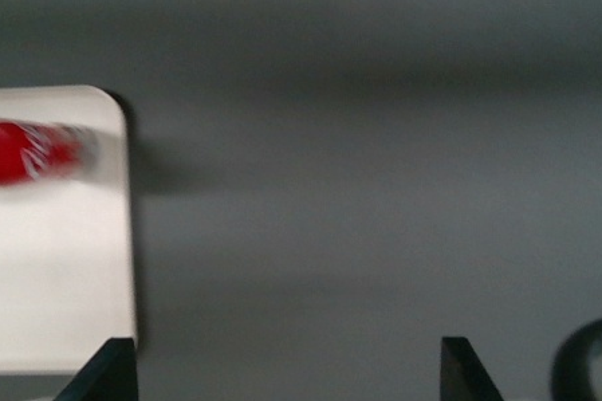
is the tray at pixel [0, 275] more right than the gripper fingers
No.
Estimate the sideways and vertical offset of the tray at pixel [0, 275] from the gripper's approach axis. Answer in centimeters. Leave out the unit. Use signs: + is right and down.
(-29.3, 9.1)
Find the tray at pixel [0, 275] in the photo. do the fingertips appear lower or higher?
Lower.
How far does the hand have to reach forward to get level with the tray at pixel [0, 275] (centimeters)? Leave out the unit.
32.6
